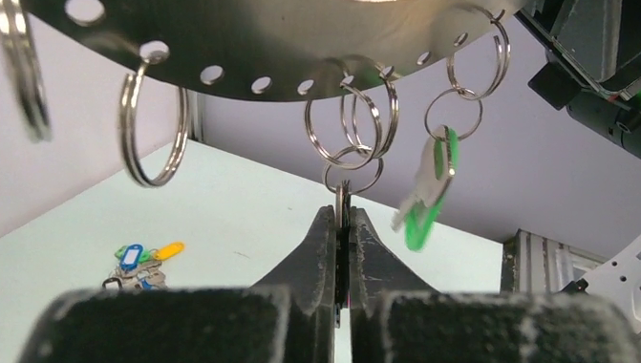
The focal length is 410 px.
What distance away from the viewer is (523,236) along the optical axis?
2.460 ft

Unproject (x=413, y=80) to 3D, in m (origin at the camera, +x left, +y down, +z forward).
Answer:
(-0.166, -0.180, 0.720)

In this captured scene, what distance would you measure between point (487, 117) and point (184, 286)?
0.552 metres

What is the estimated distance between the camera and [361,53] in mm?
91

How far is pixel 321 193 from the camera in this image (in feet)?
2.639

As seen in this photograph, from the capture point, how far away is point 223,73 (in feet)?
0.253

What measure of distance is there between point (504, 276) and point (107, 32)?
0.733 m

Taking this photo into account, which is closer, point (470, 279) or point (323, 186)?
point (470, 279)

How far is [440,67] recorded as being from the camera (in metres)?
0.689

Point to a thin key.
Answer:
(341, 199)

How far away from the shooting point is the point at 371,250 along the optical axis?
0.330 ft

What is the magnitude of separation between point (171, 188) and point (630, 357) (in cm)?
79.2

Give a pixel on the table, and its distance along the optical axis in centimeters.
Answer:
[229, 224], 70.3 centimeters

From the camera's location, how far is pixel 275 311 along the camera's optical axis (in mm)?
36

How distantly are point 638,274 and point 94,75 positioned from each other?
796mm

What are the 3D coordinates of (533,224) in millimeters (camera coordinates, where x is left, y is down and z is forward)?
(-401, 82, 747)

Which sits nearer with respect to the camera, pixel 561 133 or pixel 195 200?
pixel 561 133

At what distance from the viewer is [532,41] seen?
24.08 inches

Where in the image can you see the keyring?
(124, 117)

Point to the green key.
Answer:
(427,195)

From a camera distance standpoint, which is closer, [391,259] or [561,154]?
[391,259]
